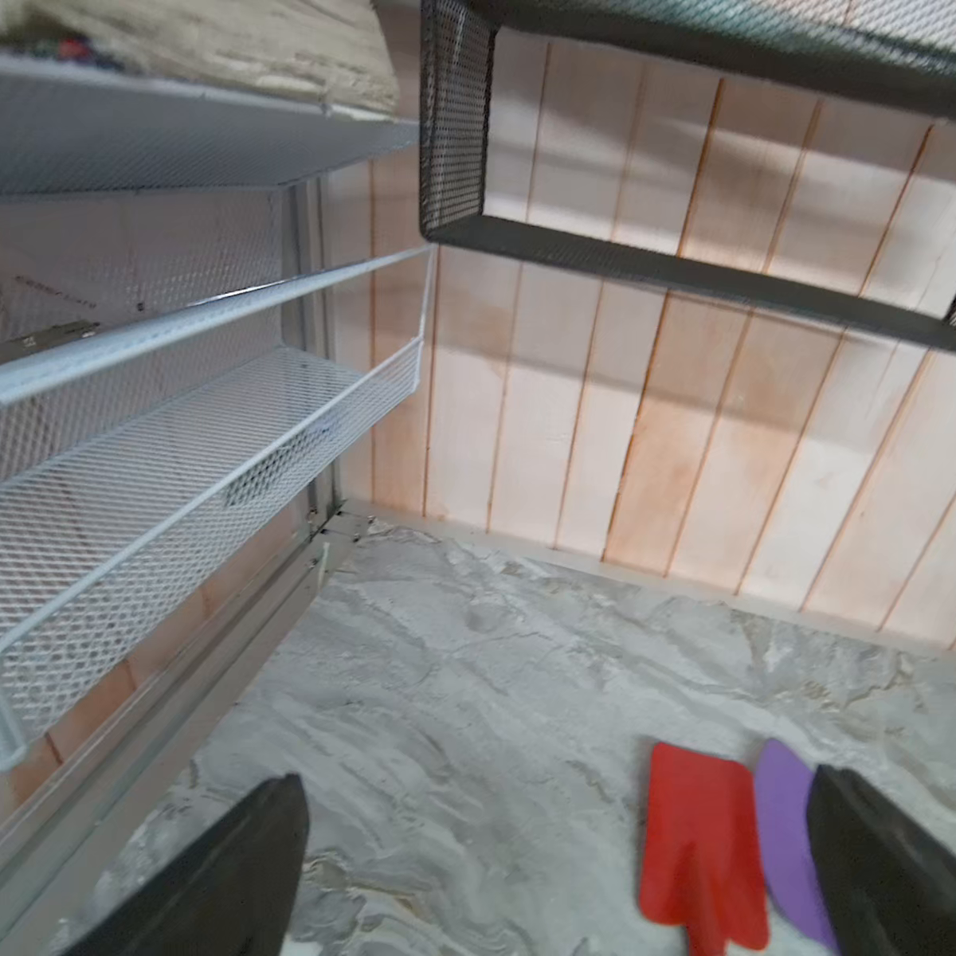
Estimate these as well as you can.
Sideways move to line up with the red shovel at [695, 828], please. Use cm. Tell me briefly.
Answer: Approximately 7.9 cm to the right.
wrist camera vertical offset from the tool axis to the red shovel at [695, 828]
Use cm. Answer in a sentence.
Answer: Jog 21.2 cm down.
